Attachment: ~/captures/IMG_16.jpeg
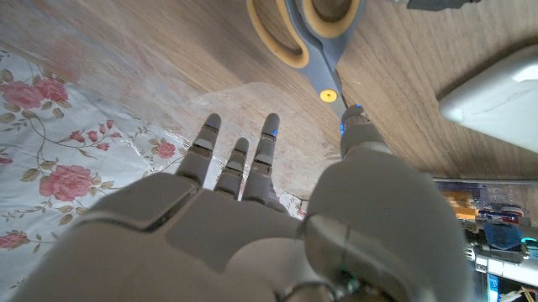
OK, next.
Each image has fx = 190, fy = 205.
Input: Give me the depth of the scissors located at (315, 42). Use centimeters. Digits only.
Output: 14.4
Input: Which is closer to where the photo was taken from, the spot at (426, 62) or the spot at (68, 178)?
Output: spot at (426, 62)
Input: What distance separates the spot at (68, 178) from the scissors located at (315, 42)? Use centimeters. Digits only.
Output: 60.8
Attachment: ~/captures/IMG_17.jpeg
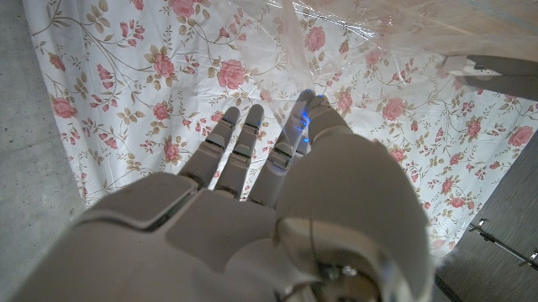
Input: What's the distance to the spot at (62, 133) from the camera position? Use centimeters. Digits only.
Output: 58.9
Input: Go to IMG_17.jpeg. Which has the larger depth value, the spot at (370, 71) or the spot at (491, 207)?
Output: spot at (491, 207)
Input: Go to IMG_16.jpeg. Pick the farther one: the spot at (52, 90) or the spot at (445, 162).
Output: spot at (52, 90)
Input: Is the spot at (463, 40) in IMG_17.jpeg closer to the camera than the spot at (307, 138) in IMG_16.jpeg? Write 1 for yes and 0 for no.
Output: 0
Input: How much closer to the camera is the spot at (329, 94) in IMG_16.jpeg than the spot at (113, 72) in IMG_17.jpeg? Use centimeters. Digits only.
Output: 34.2
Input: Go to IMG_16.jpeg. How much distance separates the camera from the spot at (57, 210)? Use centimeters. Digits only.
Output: 42.9
